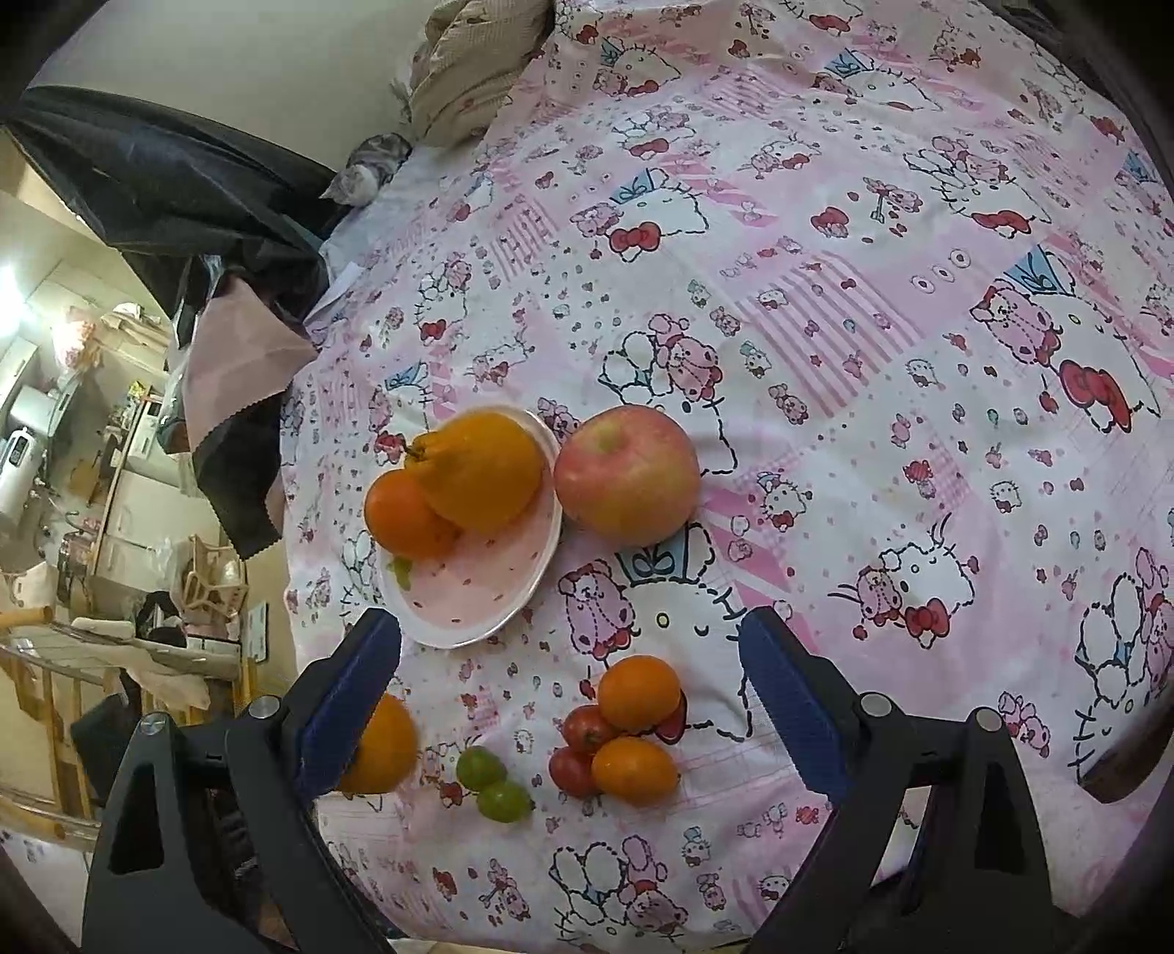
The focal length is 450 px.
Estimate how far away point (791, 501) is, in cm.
22.6
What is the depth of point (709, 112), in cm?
35.7
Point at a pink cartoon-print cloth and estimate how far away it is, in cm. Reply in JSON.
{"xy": [866, 243], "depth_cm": 22.4}
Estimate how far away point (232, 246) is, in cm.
57.9
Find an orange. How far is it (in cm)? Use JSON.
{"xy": [401, 521], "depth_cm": 32.7}
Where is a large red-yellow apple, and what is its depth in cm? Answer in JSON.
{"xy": [625, 472], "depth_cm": 23.1}
